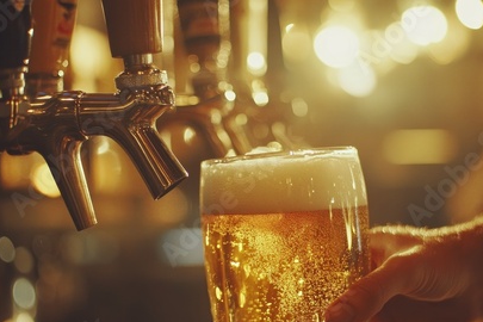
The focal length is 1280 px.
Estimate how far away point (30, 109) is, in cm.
69.8
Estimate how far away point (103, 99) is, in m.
0.686
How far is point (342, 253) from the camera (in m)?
0.746
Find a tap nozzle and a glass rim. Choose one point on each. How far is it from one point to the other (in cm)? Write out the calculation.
Tap nozzle: pixel (137, 122), depth ≈ 68.3 cm
Glass rim: pixel (282, 154), depth ≈ 78.1 cm
Difference across the image ≈ 8.1 cm
Depth difference = 78.1 - 68.3 = 9.8 cm
Distance = sqrt(difference across the image^2 + depth difference^2) = sqrt(8.1^2 + 9.8^2) = 12.7 cm
